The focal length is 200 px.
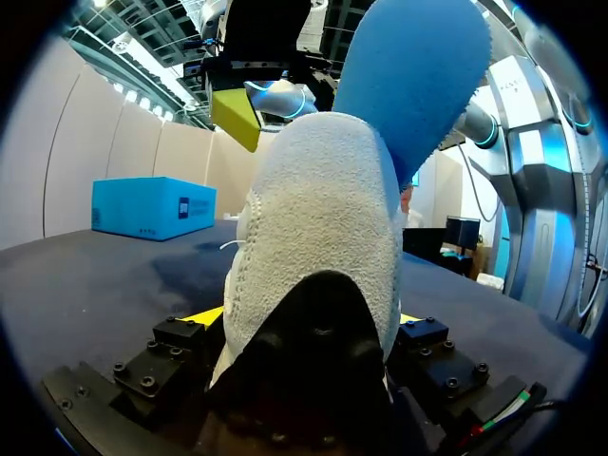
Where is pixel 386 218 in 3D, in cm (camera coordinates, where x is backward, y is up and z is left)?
(-7.3, 0.6, -3.2)

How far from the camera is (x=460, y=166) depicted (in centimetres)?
215.0

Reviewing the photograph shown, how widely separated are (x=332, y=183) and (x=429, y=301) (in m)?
0.226

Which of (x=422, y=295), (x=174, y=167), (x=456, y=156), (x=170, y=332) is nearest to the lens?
(x=170, y=332)

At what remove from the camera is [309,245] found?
70 mm

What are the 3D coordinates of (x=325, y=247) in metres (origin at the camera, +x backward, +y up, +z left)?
(-0.069, -0.005, -0.008)

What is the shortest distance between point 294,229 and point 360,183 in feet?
0.102

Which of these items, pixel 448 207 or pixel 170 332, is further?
pixel 448 207

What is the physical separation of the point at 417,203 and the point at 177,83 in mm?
5754

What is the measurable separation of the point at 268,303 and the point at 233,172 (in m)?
2.685

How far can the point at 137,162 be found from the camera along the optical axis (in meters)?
1.567

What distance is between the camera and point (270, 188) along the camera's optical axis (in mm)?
76

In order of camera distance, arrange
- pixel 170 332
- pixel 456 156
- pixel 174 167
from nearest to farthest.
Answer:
pixel 170 332
pixel 174 167
pixel 456 156

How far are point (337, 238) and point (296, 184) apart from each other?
0.083ft

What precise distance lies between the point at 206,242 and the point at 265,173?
402 millimetres

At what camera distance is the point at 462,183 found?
86.29 inches

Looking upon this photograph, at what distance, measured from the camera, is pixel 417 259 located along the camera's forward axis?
1.488ft

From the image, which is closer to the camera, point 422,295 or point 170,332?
point 170,332

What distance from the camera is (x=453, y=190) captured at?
216.0 cm

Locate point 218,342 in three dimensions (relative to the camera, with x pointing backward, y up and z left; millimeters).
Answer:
(-89, -59, 45)

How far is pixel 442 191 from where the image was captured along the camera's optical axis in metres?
2.112

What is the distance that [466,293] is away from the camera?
0.226m

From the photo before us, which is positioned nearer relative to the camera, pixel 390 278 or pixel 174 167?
pixel 390 278
